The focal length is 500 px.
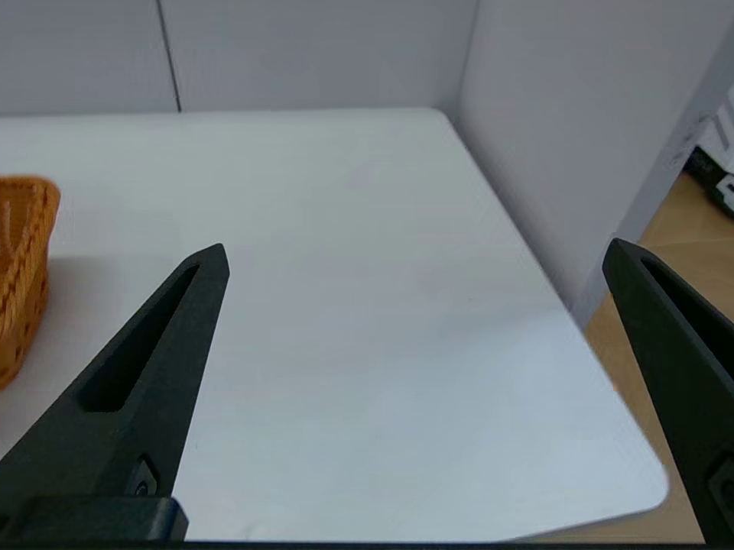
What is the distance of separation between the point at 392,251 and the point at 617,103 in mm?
222

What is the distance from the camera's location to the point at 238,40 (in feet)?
1.888

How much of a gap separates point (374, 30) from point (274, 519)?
1.782ft

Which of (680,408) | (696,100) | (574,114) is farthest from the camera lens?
(574,114)

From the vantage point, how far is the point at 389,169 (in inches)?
22.39

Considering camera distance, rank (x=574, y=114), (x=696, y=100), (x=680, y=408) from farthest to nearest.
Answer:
1. (x=574, y=114)
2. (x=696, y=100)
3. (x=680, y=408)

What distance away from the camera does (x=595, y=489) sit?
307 millimetres

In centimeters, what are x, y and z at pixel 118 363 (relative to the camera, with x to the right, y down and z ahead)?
(-4.4, 1.6, 8.7)

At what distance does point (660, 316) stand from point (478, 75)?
0.587 metres

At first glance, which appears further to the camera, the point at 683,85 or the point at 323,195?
the point at 323,195

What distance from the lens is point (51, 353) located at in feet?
1.149

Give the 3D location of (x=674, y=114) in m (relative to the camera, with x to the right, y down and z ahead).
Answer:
(0.215, -0.112, 0.343)

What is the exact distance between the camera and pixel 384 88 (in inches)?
25.65

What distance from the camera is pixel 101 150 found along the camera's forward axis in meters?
0.554

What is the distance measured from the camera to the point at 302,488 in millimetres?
294

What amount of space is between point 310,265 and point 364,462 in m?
0.189

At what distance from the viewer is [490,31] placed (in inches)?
22.88

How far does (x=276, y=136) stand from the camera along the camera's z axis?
605 mm

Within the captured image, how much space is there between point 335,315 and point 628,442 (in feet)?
0.752

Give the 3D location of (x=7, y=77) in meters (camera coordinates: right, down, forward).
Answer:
(-0.409, -0.225, 0.560)

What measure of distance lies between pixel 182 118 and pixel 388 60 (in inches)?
10.66

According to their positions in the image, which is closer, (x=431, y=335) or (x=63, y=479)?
(x=63, y=479)

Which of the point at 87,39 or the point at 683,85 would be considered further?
the point at 87,39
